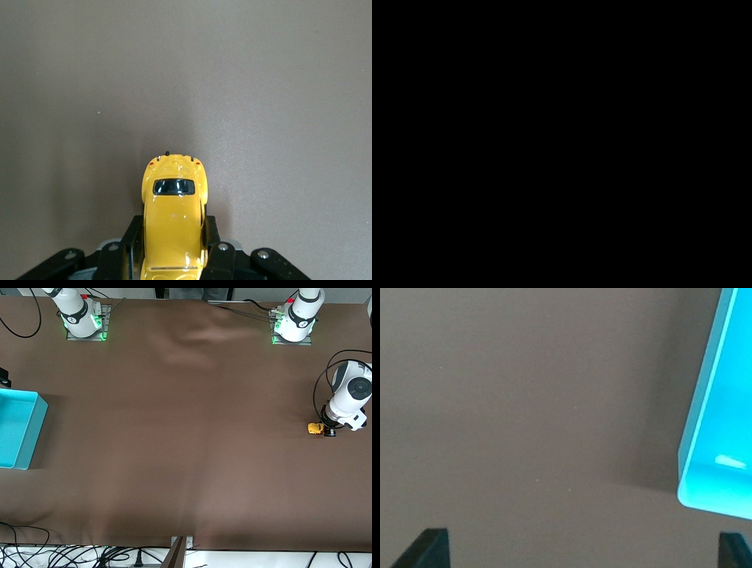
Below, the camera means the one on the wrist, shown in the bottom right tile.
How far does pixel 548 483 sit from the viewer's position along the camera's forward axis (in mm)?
597

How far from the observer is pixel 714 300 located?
496 mm

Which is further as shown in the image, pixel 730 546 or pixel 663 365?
pixel 663 365

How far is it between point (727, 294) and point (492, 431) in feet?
1.054

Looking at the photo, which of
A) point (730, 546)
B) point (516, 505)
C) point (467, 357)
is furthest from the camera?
point (516, 505)

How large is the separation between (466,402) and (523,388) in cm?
7.3

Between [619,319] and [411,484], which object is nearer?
[619,319]

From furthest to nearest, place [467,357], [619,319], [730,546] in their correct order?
[467,357] > [619,319] > [730,546]

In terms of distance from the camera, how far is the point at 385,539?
0.653 meters

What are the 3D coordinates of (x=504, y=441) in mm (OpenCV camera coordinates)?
(-75, 15, 586)

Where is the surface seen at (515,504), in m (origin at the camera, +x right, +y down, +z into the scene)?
(-0.063, 0.095, 0.612)

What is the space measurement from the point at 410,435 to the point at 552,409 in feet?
0.599

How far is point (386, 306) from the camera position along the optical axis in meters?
0.549

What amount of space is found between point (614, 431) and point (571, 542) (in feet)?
0.531

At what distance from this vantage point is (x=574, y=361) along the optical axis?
0.541 metres

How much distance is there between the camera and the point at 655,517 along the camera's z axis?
23.39 inches

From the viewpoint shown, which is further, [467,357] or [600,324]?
[467,357]

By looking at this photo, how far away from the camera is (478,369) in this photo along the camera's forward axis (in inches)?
22.02

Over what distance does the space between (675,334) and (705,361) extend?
1.84 inches

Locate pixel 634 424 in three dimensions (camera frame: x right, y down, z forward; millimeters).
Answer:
(83, -5, 557)

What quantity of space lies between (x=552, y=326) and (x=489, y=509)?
25.0cm

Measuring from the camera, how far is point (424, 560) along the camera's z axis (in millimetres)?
141

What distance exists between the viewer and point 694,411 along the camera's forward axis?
0.490m
